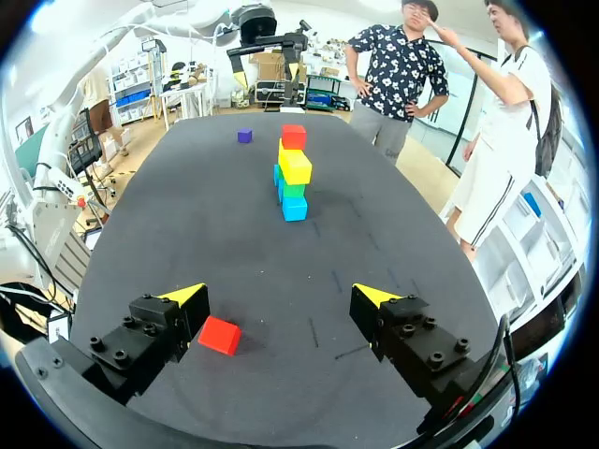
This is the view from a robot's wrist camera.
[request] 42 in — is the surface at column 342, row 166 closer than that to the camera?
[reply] yes
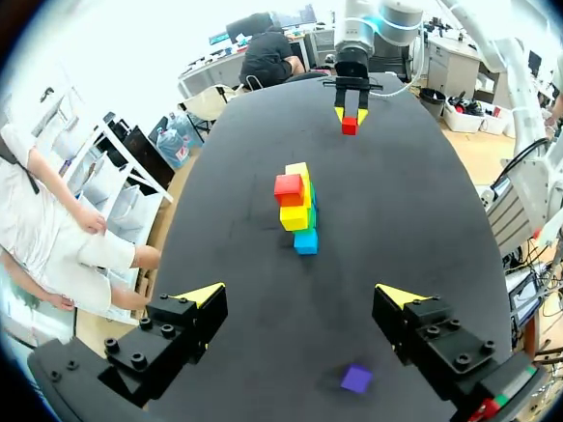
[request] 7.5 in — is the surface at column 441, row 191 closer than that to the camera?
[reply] no
